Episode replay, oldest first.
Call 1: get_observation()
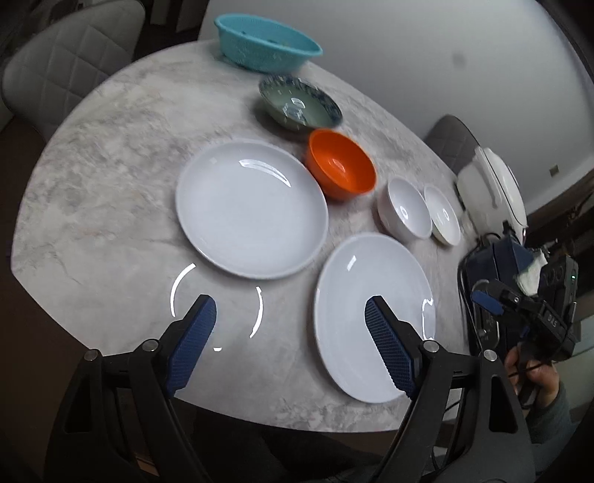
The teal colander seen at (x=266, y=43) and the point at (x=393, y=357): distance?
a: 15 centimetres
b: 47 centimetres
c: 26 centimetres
b
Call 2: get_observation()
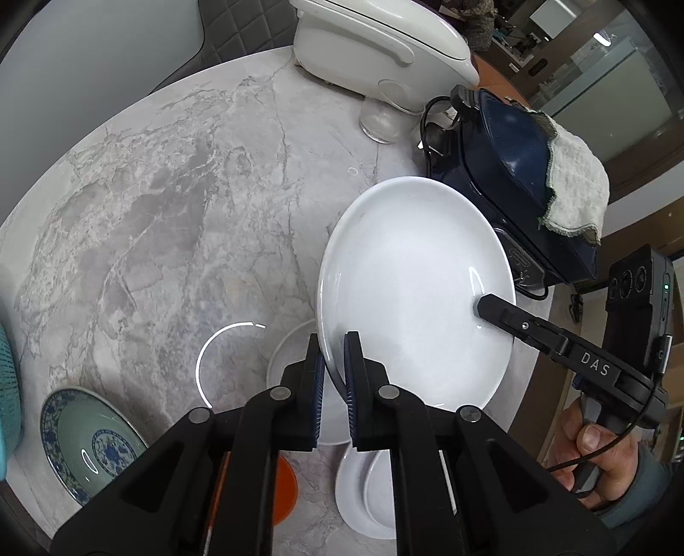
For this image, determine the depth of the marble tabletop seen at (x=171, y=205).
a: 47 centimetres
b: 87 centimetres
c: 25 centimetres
c
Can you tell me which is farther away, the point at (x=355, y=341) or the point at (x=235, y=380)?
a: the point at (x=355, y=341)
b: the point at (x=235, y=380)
b
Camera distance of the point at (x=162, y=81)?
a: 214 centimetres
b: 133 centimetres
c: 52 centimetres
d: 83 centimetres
c
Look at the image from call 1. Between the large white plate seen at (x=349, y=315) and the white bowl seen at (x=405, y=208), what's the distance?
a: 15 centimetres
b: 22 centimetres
b
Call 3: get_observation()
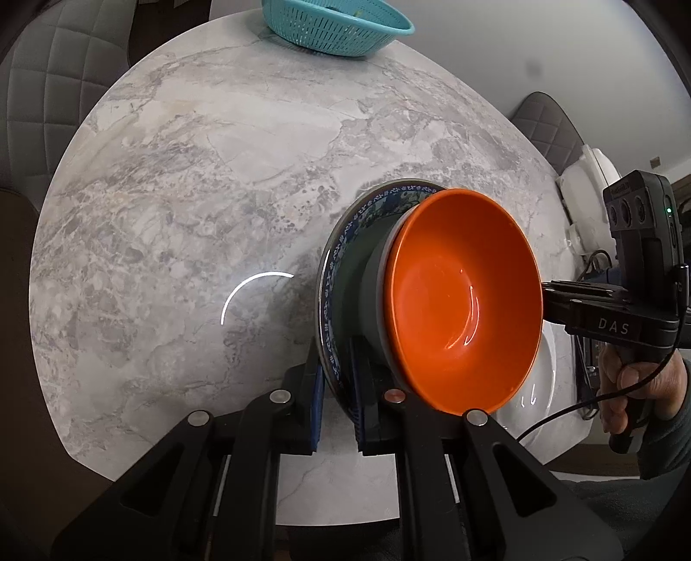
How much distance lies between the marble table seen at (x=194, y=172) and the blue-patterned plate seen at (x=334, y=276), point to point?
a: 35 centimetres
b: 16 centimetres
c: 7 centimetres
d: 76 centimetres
b
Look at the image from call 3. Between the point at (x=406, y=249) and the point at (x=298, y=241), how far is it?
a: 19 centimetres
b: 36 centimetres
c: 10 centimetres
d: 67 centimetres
c
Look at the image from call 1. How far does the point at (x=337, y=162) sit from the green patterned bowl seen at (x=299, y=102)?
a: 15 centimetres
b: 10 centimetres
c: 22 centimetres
a
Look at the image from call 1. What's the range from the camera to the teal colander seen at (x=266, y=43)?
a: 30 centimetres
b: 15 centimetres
a
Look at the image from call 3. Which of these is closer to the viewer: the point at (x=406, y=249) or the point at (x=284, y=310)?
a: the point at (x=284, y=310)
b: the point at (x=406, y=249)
b
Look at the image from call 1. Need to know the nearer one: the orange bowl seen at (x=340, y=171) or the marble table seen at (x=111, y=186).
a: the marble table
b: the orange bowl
a
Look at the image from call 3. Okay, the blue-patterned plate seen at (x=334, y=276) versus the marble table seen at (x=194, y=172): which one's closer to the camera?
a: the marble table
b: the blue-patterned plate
b
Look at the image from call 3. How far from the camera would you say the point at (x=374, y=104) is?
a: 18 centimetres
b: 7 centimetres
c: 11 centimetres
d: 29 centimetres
d
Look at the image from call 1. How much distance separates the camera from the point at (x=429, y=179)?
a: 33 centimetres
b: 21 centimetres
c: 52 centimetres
c
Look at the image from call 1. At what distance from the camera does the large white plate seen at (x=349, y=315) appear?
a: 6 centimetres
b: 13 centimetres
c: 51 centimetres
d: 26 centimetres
d
